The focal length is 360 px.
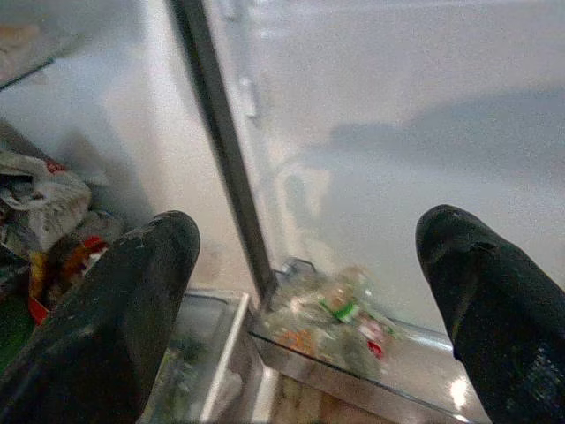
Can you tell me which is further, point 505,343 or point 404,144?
point 404,144

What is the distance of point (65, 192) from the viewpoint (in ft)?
1.309

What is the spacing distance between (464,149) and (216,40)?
212 mm

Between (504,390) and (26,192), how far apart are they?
438 millimetres

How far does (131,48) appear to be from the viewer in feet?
1.047

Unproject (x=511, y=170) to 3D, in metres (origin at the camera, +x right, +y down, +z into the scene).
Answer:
(0.167, -0.028, 0.265)

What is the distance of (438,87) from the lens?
0.822 ft

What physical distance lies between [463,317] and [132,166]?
404 millimetres

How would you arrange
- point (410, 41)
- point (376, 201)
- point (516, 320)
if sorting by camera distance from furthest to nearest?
point (376, 201) > point (410, 41) > point (516, 320)

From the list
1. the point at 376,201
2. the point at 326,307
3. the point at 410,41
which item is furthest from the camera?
the point at 326,307

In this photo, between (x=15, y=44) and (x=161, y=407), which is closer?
(x=15, y=44)

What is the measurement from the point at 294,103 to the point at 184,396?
41.0cm

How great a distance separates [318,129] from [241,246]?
208mm

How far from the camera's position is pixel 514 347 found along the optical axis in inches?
2.40

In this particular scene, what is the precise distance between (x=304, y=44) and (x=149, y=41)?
0.459 feet

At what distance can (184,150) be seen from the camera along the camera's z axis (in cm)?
38.4

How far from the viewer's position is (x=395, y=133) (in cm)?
28.6

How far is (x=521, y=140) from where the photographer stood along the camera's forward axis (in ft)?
0.815

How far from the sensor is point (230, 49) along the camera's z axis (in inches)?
11.59

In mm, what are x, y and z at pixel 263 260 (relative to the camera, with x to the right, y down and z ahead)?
(-27, 65, 465)

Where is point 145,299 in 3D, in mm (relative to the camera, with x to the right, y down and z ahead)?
(-25, 16, 66)

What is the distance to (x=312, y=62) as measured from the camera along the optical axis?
275mm

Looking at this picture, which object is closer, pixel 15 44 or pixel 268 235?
pixel 15 44
